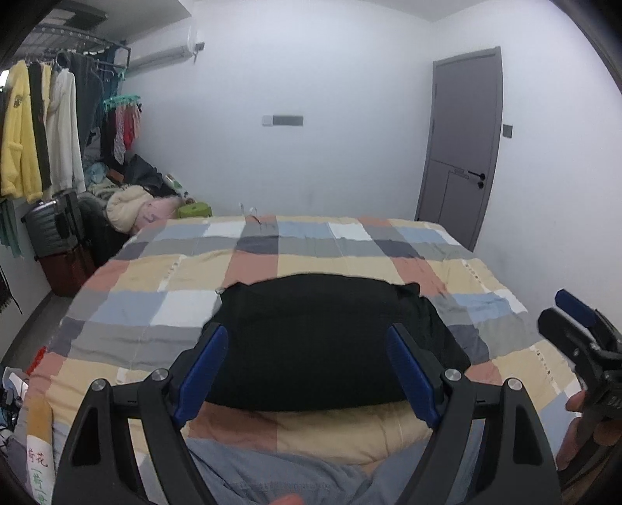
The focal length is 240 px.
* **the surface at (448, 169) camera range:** 1.70m
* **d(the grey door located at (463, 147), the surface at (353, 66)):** 1.17m
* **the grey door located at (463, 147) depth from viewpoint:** 1.46m
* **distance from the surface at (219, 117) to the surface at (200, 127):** 0.19m
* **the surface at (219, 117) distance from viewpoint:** 1.69m
